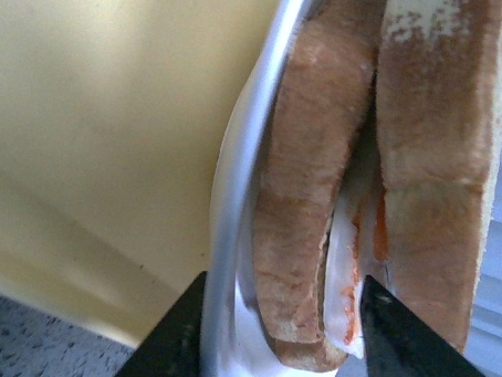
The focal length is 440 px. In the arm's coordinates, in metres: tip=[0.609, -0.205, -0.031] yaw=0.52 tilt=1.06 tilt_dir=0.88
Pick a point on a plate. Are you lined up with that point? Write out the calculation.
Plate: pixel (240, 190)
Spot straight below the gripper: (268, 298)
Offset right in the image ≈ -0.022 m
Offset up in the image ≈ 0.030 m
Image right, in the arm's axes = (cos(yaw), sin(yaw)) = (cos(0.52), sin(0.52)) = (0.868, 0.497)
Image up, in the arm's axes = (-sin(yaw), cos(yaw)) = (-0.497, 0.868)
Move = offset right * image right + offset up * image up = -0.022 * (0.868, 0.497) + 0.030 * (-0.497, 0.868) = (-0.034, 0.015) m
Goal = tip + move = (0.609, -0.205) + (-0.034, 0.015) = (0.575, -0.190) m
Distance to move = sqrt((-0.034)^2 + 0.015^2) = 0.037 m
Lined up (within 0.02 m)? 0.037 >= 0.02, so no
